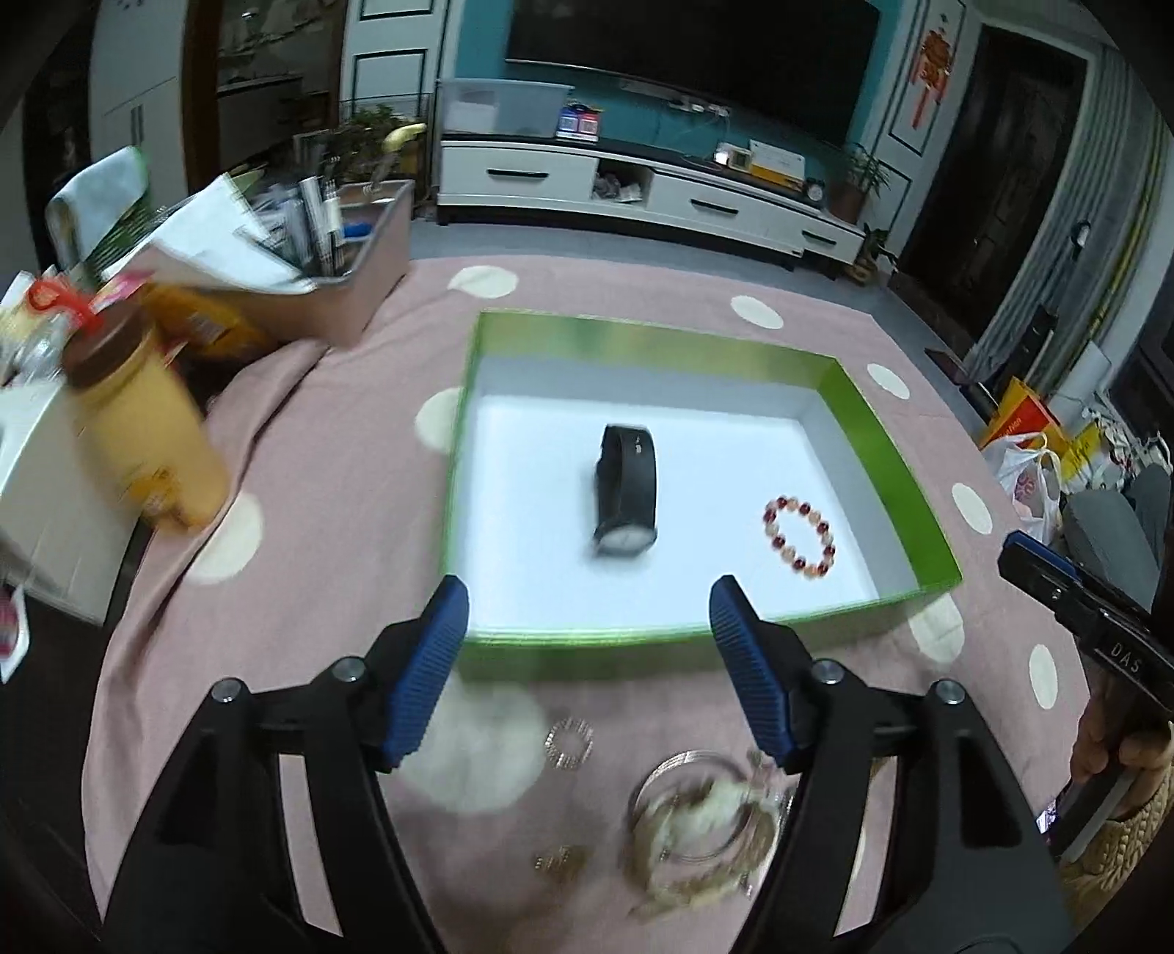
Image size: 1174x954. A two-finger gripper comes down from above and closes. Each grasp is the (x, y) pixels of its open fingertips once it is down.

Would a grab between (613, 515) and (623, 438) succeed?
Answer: No

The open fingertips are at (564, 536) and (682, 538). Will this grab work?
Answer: Yes

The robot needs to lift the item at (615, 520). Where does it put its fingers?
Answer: [[581, 495], [662, 495]]

